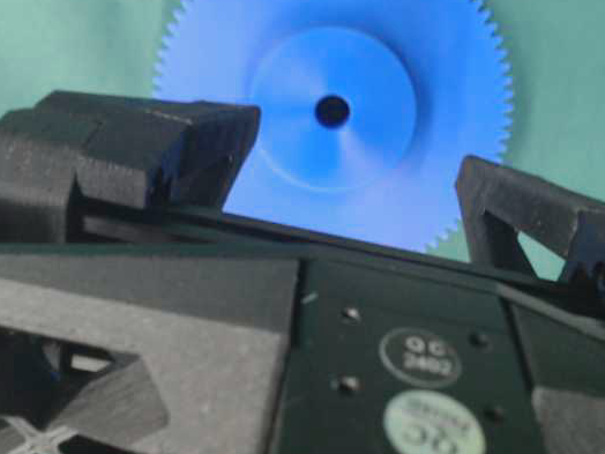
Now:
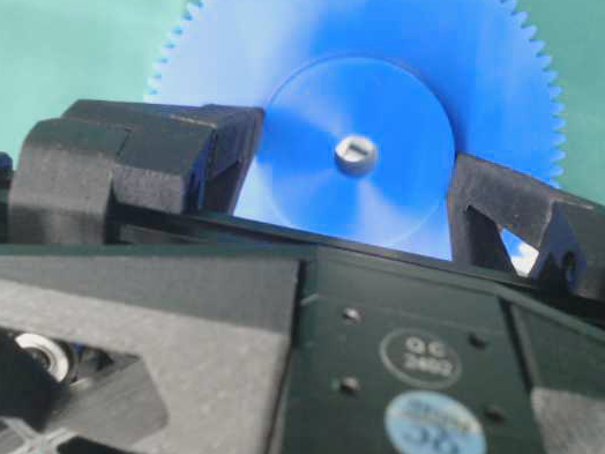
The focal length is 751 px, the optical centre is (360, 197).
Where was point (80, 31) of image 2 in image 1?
out of view
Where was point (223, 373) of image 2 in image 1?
moved
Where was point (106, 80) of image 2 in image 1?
out of view
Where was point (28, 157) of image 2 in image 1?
moved
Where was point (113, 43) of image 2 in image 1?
out of view
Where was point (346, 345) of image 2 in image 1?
moved
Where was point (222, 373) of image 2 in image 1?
moved
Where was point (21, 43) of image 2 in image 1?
out of view
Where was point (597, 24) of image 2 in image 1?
out of view
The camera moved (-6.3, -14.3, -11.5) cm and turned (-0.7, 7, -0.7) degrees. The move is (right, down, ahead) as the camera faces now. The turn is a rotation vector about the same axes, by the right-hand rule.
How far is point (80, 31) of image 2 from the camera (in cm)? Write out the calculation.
Same point in image 1: out of view, so can't triangulate
Depth by eye ≈ 29.3 cm
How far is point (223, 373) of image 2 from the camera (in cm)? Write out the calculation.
Same point in image 1: it moved, so can't triangulate
Depth by eye ≈ 8.9 cm
